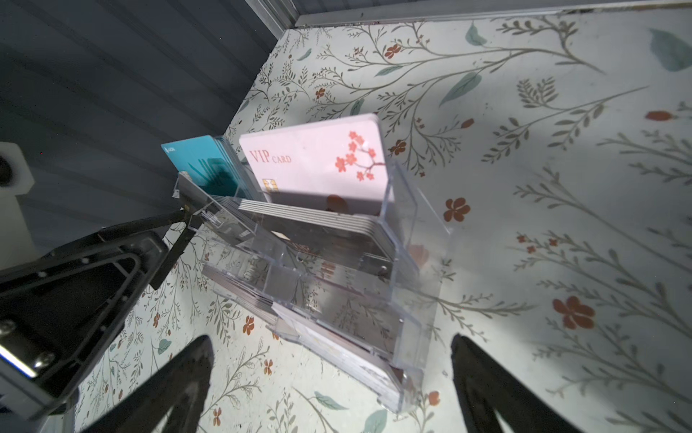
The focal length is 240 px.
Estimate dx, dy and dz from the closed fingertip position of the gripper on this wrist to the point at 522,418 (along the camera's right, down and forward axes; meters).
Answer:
(0.050, 0.000, -0.031)

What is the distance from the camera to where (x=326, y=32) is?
333 mm

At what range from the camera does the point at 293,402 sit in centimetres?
18.8

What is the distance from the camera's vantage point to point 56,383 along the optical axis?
0.378ft

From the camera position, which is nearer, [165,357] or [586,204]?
[586,204]

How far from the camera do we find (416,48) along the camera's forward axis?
9.06 inches

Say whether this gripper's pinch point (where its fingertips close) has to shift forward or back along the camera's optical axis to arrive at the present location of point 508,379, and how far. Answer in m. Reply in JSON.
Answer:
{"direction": "back", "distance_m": 0.023}

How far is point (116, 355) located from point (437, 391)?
496 millimetres

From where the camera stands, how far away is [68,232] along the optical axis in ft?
1.294

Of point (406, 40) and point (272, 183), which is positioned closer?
point (272, 183)

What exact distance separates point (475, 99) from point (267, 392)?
0.903 feet

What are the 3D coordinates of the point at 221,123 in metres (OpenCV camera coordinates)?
(-0.216, -0.158, 0.471)

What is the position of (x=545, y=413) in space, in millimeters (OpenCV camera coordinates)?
(53, 48, 61)

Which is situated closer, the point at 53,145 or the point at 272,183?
the point at 272,183

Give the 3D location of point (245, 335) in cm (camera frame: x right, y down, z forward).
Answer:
(-8.7, 11.5, 24.1)

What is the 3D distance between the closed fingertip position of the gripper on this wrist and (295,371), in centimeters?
12.6

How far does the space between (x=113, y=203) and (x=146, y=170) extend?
7.3 cm

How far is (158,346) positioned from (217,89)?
39.6 centimetres

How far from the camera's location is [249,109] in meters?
0.396

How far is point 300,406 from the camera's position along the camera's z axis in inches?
7.24

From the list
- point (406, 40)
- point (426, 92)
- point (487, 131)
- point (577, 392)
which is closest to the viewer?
point (577, 392)

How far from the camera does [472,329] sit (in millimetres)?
139

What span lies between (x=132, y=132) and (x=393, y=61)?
0.413m

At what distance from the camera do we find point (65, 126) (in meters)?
0.344

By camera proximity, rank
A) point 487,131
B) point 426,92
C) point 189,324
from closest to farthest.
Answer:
point 487,131, point 426,92, point 189,324

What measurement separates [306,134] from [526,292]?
0.138 m

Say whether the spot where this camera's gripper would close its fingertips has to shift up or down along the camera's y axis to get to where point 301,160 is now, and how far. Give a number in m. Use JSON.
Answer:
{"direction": "up", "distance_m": 0.073}
